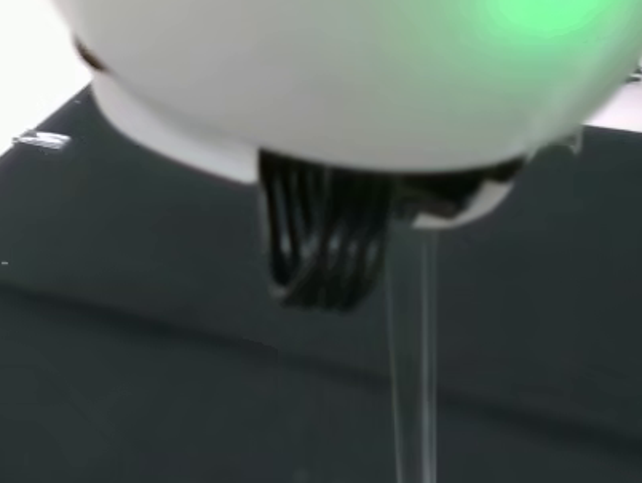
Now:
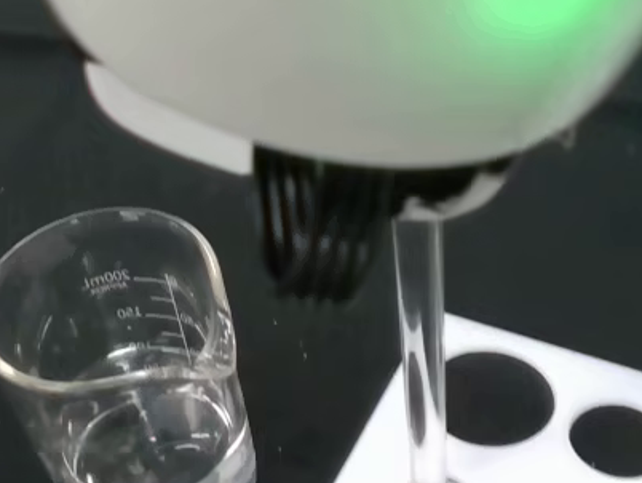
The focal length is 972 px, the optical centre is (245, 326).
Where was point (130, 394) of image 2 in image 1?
out of view
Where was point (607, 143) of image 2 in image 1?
[631, 474]
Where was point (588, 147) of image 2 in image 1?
[615, 476]
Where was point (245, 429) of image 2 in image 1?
out of view
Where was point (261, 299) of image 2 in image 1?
out of view
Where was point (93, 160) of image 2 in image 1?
[199, 437]
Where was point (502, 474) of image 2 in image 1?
out of view
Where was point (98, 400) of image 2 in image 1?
out of view
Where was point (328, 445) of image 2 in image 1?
out of view
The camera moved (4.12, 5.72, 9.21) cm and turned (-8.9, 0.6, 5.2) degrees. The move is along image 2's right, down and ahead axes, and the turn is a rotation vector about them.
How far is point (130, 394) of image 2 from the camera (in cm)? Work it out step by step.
Same point in image 1: out of view, so can't triangulate
Depth by eye ≈ 24.7 cm
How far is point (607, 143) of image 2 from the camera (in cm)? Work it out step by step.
Same point in image 1: (631, 474)
Lens distortion: small
Corrected for the turn = (631, 474) rotated by (8.9, -0.6, -5.2) degrees = (621, 287)
Disparity in y = 287 - 143 = 144 px
Pixels from centre = 287 - 326 = -39 px
Depth = (focal length · move down - pixels from centre · move ahead) / disparity = (972 · 5.72 - (-39) · 9.21) / 144 = (5559.84 - (-359.19)) / 144 = 5919.03 / 144 = 41.1 cm
